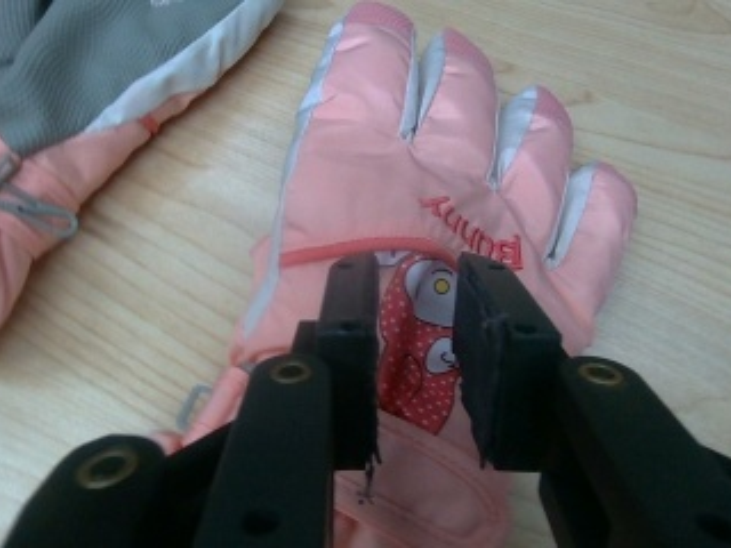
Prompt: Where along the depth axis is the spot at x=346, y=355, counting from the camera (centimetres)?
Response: 7.6 cm, roughly.

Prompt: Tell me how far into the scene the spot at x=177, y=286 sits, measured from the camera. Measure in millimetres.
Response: Somewhere near 168 mm.

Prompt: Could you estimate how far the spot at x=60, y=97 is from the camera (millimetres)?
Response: Maybe 156 mm.

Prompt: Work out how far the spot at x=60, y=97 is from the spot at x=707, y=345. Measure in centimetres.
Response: It comes to 22.1 cm.

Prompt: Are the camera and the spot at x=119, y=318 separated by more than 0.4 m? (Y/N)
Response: N

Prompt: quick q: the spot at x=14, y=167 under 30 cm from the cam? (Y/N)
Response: Y

